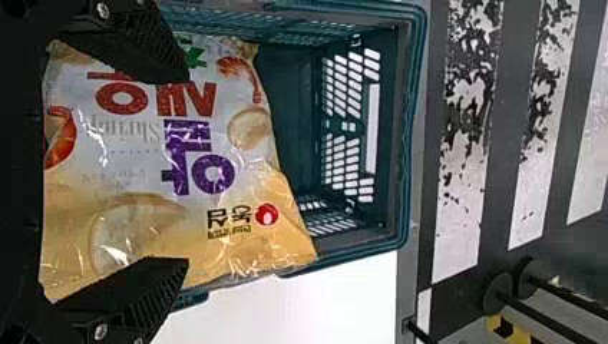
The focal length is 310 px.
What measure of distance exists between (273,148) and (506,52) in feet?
6.301

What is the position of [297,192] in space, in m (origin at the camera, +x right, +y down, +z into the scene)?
(-0.009, 0.029, 0.401)

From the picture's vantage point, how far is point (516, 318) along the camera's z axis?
2103 mm

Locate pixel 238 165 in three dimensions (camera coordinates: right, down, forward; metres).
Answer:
(-0.045, -0.003, 0.213)

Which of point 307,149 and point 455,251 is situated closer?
point 307,149

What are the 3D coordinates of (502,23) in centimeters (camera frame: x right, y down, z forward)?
(103.6, -76.9, 160.8)

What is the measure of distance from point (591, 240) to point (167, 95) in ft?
11.967

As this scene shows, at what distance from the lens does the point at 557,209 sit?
229.5 centimetres

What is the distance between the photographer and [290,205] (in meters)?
0.234

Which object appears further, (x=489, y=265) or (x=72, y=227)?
(x=489, y=265)

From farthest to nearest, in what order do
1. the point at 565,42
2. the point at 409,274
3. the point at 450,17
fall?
the point at 565,42 → the point at 409,274 → the point at 450,17

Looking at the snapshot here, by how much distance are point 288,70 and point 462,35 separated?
1479 mm

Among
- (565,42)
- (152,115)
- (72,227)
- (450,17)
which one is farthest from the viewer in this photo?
(565,42)

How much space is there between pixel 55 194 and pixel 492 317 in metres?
2.657

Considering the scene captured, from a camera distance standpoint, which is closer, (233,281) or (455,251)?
(233,281)

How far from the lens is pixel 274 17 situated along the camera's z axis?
236mm

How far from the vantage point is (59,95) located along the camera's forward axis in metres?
0.191

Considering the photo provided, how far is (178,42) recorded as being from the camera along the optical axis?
0.252 m

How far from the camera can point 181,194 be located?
190 millimetres

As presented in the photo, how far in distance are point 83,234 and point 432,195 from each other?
66.05 inches

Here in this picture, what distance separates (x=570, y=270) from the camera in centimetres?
262.0

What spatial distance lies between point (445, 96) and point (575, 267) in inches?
91.48

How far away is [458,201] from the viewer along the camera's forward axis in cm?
174.9
